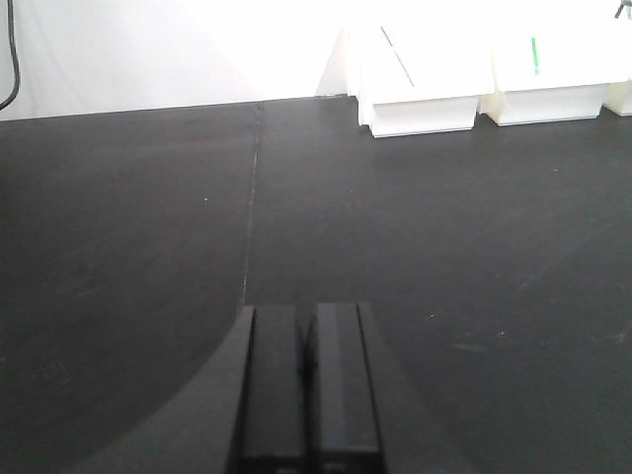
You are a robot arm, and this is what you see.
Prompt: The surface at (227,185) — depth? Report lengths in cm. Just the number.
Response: 53.4

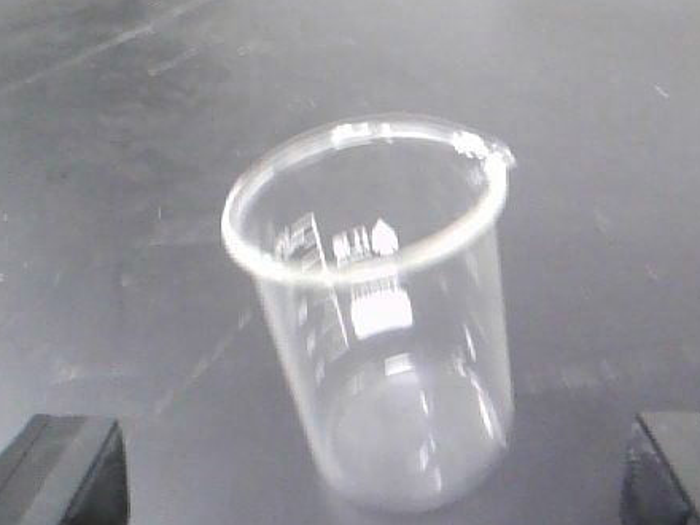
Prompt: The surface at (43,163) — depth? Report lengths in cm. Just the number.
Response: 35.1

